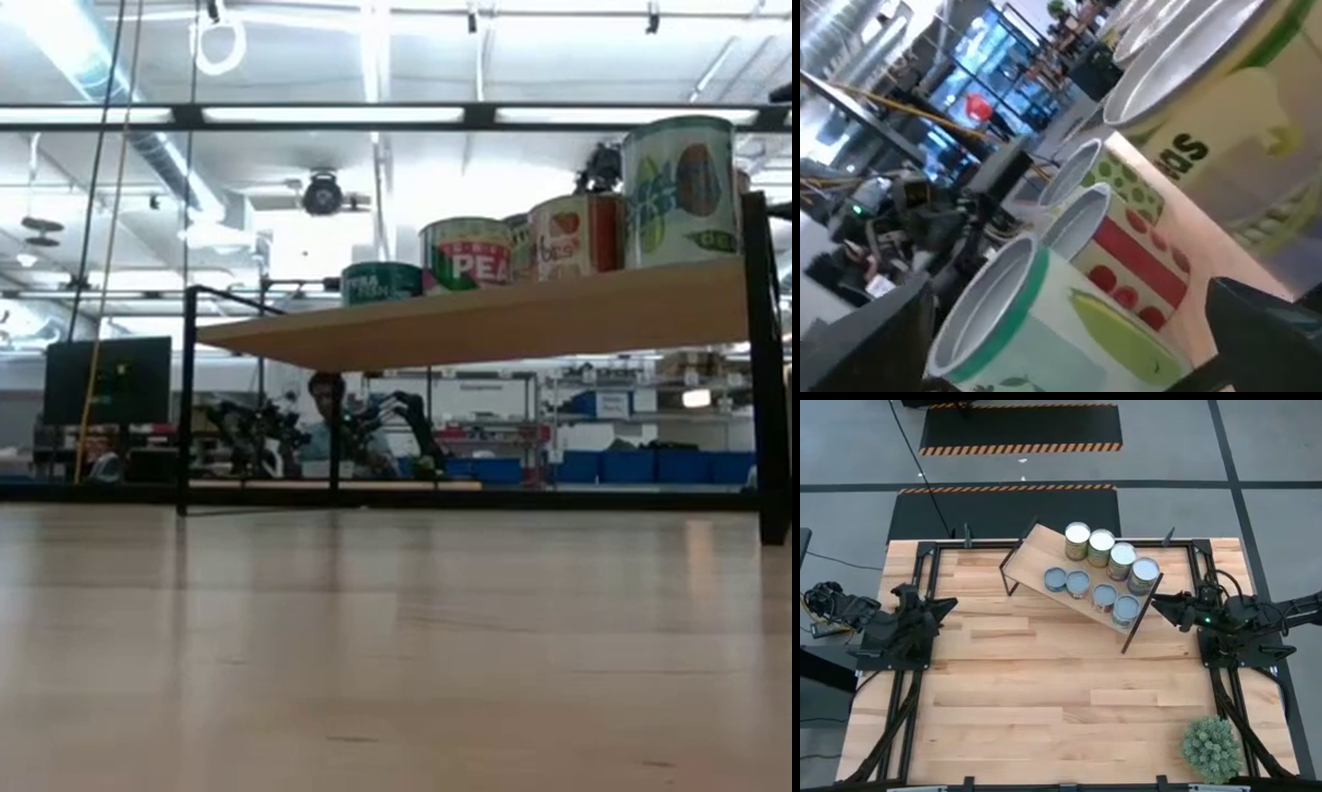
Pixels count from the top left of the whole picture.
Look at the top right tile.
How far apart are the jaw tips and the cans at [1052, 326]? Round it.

0.05 metres

